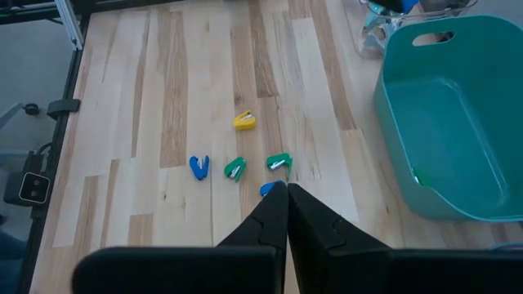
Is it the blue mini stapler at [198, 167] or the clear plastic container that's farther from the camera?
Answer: Farther: the clear plastic container
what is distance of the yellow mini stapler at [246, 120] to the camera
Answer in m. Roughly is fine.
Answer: It's 0.45m away.
